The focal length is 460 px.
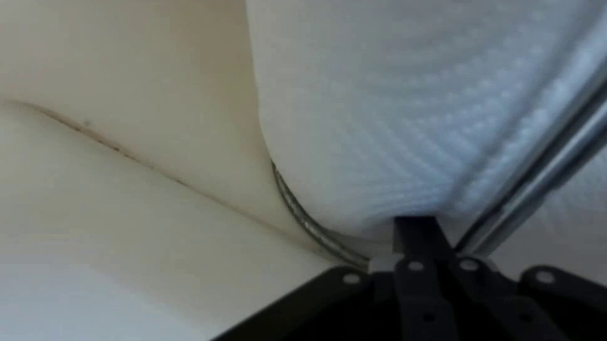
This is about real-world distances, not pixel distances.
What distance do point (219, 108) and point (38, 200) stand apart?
0.083 m

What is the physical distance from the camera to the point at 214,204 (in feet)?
0.634

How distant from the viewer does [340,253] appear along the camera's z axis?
7.28 inches

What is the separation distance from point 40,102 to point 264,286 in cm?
13.7

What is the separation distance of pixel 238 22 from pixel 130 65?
0.059 metres

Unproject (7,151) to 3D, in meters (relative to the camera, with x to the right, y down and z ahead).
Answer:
(-0.119, -0.007, 0.195)

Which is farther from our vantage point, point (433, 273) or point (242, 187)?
point (242, 187)

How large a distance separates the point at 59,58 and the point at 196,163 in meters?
0.092

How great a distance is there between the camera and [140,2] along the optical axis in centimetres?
25.5

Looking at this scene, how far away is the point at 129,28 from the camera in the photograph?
9.68 inches

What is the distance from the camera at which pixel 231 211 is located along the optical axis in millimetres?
193

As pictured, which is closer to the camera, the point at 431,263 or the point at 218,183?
the point at 431,263

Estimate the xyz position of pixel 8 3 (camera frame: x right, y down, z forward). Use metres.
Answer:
(-0.151, -0.085, 0.252)

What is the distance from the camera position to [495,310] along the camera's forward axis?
96mm

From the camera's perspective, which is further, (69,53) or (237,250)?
(69,53)

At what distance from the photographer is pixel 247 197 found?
198mm

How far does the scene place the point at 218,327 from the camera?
0.169m
